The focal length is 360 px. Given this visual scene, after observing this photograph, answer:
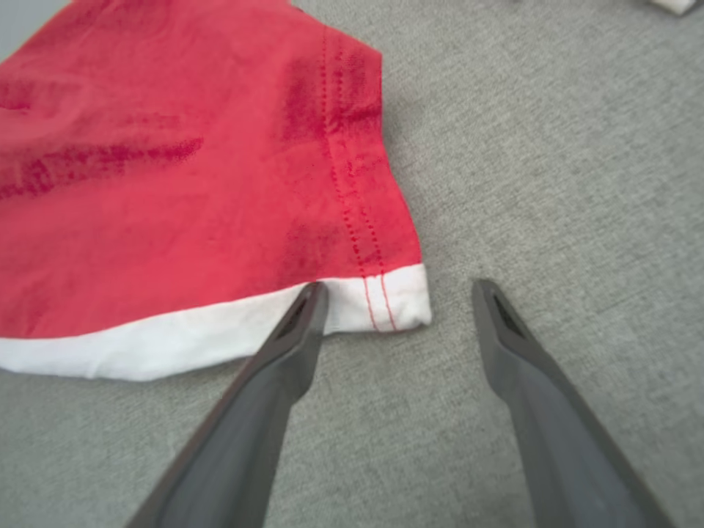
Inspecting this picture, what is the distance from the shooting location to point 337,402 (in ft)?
0.35

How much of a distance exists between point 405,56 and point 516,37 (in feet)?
0.14

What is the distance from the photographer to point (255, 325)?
117mm

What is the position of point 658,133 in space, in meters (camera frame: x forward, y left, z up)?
(0.086, -0.081, 0.035)

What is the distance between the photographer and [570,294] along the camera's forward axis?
0.279ft

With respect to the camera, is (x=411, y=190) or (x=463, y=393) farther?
(x=411, y=190)

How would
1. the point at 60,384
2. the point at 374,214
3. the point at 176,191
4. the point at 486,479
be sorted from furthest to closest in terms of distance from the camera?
the point at 60,384 > the point at 176,191 > the point at 374,214 > the point at 486,479

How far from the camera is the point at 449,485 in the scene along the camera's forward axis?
8.6 centimetres

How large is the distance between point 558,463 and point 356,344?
6.2cm

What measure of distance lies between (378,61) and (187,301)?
102 millimetres

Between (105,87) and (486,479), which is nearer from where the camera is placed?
(486,479)

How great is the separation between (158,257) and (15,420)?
0.13 m

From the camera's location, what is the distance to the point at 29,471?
16.6 centimetres

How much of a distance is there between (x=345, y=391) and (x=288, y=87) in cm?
9.7

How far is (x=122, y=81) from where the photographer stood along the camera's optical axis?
0.17m

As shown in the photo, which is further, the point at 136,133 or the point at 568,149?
the point at 136,133

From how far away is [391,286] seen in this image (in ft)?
0.34

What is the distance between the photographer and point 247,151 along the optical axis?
12.7 cm

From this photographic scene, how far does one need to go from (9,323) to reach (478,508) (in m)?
0.19

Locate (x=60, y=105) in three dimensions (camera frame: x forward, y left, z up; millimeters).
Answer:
(169, 131, 71)

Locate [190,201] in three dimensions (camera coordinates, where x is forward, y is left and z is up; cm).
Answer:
(14.2, 6.1, 2.4)

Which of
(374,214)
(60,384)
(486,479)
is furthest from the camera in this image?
(60,384)

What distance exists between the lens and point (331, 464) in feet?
0.33
